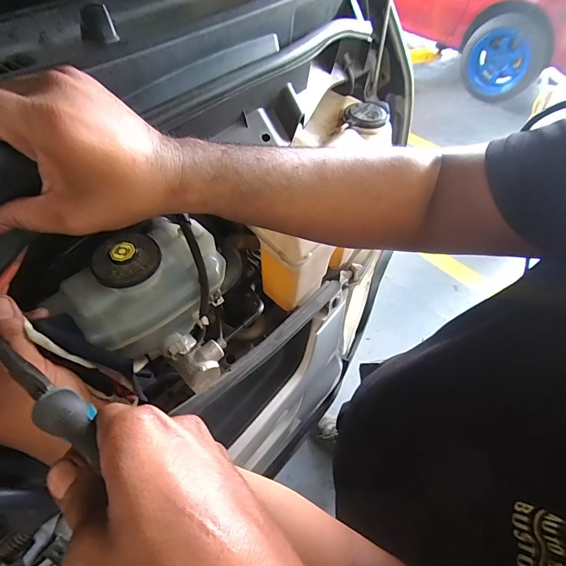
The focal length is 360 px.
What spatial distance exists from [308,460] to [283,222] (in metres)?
1.251

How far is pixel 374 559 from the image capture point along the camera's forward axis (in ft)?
0.891

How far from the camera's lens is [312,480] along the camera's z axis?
1.284 m

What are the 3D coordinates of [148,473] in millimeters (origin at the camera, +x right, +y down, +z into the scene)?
(-54, 76, 143)

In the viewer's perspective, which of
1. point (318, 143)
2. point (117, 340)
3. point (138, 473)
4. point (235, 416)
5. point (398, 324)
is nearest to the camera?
point (138, 473)

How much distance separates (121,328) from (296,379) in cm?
30.4

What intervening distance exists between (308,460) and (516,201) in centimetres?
125.9

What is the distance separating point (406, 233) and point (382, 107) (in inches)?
9.97

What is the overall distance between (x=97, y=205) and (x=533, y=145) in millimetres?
326

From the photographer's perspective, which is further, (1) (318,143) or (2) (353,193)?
(1) (318,143)

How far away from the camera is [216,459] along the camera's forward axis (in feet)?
0.546

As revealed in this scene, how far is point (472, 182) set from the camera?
315 mm

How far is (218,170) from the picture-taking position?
246 mm

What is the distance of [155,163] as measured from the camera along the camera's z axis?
0.739 ft

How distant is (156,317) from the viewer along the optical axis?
292 millimetres

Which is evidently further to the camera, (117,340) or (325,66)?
(325,66)

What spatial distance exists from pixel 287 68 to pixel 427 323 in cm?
161.5

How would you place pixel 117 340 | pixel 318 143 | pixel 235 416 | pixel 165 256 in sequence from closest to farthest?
pixel 117 340 → pixel 165 256 → pixel 318 143 → pixel 235 416

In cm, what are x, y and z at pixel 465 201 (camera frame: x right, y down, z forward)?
(16.3, -7.2, 31.7)

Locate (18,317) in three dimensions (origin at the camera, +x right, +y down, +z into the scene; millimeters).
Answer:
(-186, 24, 250)

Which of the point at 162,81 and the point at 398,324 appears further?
the point at 398,324

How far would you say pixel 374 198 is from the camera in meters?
0.300

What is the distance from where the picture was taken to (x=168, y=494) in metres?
0.138
